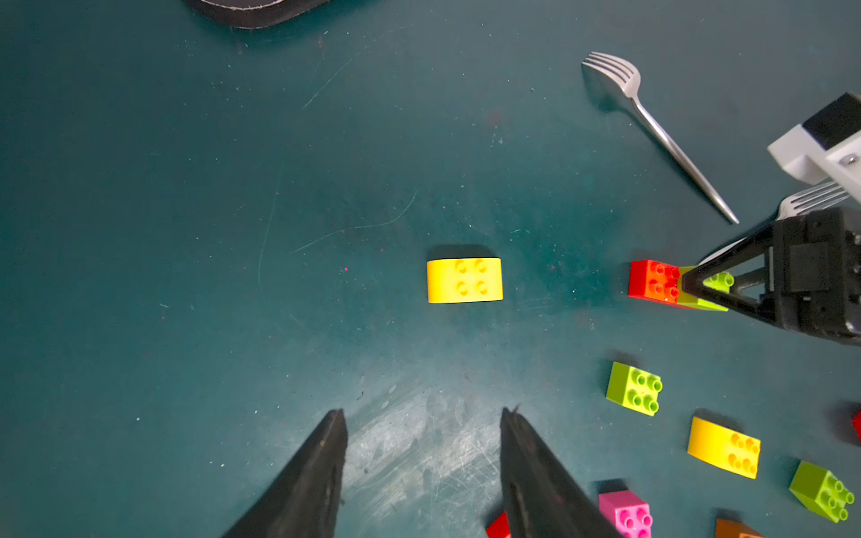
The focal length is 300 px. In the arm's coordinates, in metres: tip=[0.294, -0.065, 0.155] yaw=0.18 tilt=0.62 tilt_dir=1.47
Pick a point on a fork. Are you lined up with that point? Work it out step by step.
Fork: at (611, 66)
Going straight down, the gripper lands at: (390, 353)
Offset right in the picture ≈ 0.210 m
Offset up in the picture ≈ 0.248 m
Picture right, in the arm's axes = (cos(yaw), sin(yaw)) = (cos(0.18), sin(0.18)) = (0.984, 0.179)
Picture up, in the arm's axes = (-sin(yaw), cos(yaw)) = (-0.179, 0.984)
Move = offset right * picture right + offset up * picture up = 0.210 * (0.984, 0.179) + 0.248 * (-0.179, 0.984) = (0.162, 0.282) m
Goal = tip + move = (0.294, -0.065) + (0.162, 0.282) = (0.456, 0.217) m
Length of the move = sqrt(0.162^2 + 0.282^2) = 0.325 m
Lined up (within 0.02 m)? 0.325 >= 0.02, so no
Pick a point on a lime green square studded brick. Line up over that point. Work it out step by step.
Lime green square studded brick: at (635, 387)
Going straight down, the gripper lands at: (390, 353)
Offset right in the picture ≈ 0.204 m
Offset up in the picture ≈ -0.030 m
Picture right, in the arm's axes = (cos(yaw), sin(yaw)) = (cos(0.18), sin(0.18)) = (0.984, 0.179)
Picture up, in the arm's axes = (-sin(yaw), cos(yaw)) = (-0.179, 0.984)
Move = offset right * picture right + offset up * picture up = 0.204 * (0.984, 0.179) + (-0.030) * (-0.179, 0.984) = (0.206, 0.007) m
Goal = tip + move = (0.294, -0.065) + (0.206, 0.007) = (0.500, -0.058) m
Length of the move = sqrt(0.206^2 + 0.007^2) = 0.206 m
Already lined up (within 0.02 m)? 0.206 >= 0.02, so no
